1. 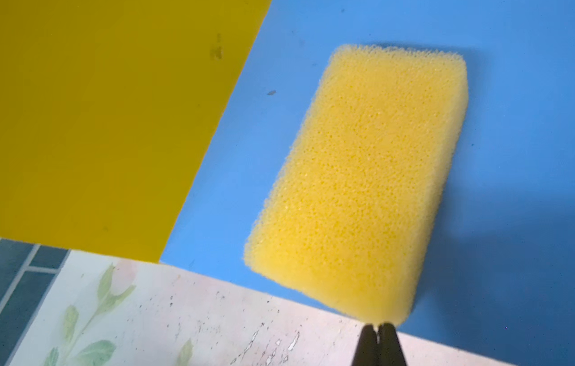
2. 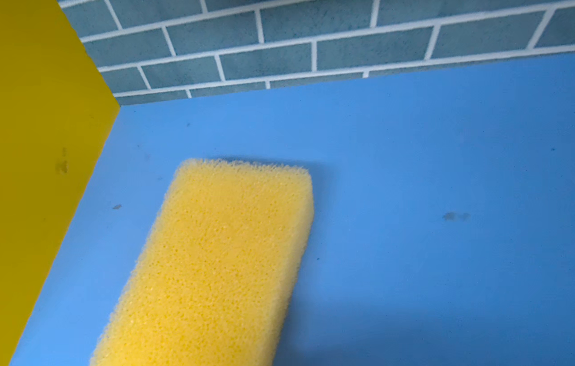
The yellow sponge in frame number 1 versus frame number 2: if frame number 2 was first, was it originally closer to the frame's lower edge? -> yes
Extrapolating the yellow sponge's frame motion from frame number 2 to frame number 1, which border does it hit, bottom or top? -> top
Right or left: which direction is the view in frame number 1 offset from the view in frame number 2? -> left
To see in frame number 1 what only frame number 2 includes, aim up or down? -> up
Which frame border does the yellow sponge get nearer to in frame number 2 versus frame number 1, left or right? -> left
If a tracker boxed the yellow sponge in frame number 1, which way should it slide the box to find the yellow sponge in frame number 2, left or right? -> left
